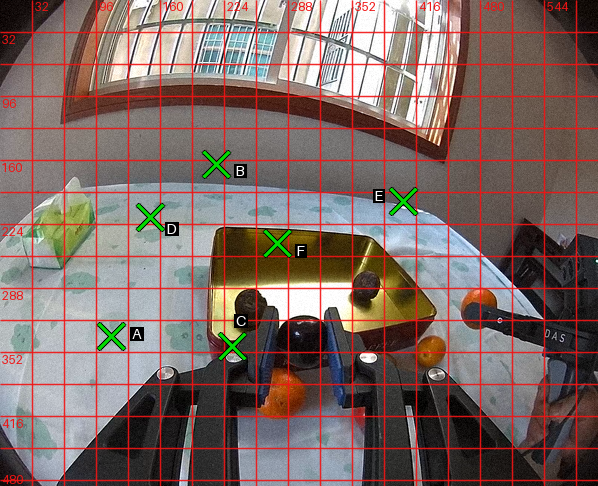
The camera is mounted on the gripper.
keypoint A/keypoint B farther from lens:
keypoint B
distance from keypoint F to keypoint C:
7 inches
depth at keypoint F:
13 inches
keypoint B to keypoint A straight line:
24 inches
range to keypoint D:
14 inches
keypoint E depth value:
35 inches
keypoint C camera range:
6 inches
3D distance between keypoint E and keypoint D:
36 inches
